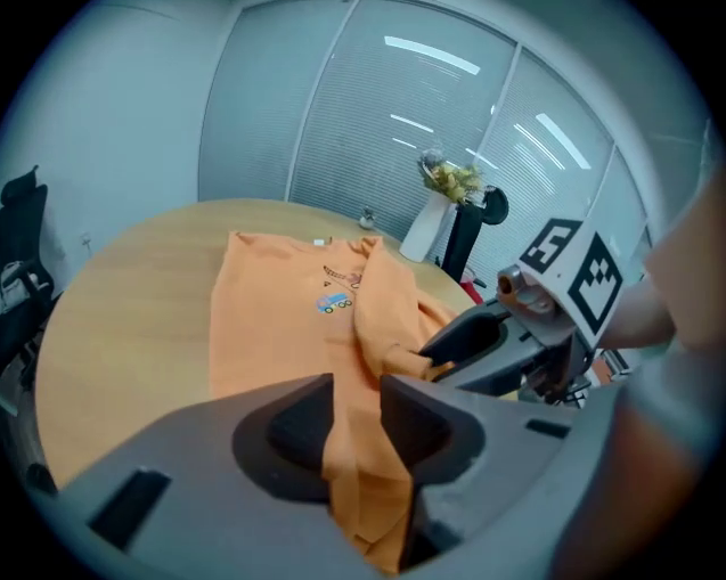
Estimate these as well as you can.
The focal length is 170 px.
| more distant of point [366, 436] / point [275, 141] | point [275, 141] |
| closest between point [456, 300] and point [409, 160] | point [456, 300] |
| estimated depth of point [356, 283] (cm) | 34 |
